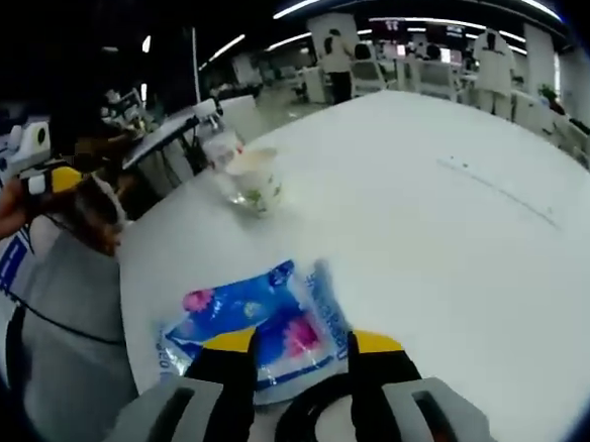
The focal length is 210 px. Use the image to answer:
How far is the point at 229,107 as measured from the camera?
5.172 ft

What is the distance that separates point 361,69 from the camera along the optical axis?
1995mm

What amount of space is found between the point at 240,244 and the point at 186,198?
0.801 ft

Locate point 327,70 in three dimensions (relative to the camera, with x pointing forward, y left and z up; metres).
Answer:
(2.478, -0.458, 2.165)

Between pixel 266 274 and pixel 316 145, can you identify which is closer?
pixel 266 274

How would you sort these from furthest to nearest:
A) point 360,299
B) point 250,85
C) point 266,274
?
point 250,85 > point 266,274 > point 360,299

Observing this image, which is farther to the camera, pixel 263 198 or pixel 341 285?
pixel 263 198

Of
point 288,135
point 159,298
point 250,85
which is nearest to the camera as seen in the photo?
point 159,298

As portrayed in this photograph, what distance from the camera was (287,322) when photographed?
15.8 cm

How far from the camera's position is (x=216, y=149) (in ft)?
0.933

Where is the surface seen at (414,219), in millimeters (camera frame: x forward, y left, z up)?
(238, -149, 3)

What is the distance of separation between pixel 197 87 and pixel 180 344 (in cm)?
54.0

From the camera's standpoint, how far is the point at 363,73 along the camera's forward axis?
79.59 inches

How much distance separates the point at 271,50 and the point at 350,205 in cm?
516.7

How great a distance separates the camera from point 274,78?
4019mm

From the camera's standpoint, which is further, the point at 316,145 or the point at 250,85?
the point at 250,85

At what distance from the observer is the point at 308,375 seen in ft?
0.436

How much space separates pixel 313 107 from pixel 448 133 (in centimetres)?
336.7

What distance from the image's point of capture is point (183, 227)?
35.1 cm

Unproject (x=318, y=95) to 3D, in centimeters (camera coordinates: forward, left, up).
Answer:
(331.5, -41.3, 223.8)

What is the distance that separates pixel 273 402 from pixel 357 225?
21.3cm

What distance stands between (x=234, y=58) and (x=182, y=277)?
518.3 centimetres

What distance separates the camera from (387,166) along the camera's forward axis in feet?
1.099
